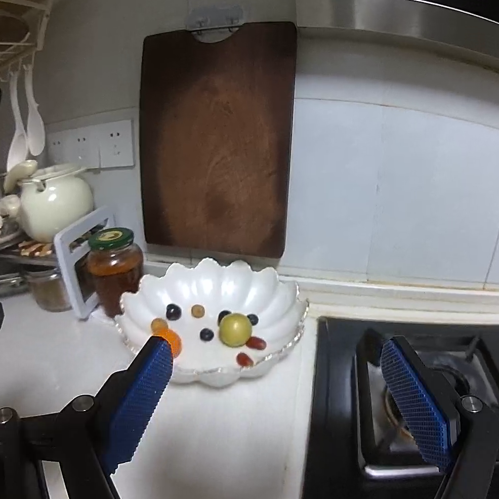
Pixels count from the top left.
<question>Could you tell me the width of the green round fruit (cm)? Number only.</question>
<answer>4.7</answer>
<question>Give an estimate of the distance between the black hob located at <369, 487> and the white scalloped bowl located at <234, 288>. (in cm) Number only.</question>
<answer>39.7</answer>
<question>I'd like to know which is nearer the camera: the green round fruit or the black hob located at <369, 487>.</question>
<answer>black hob</answer>
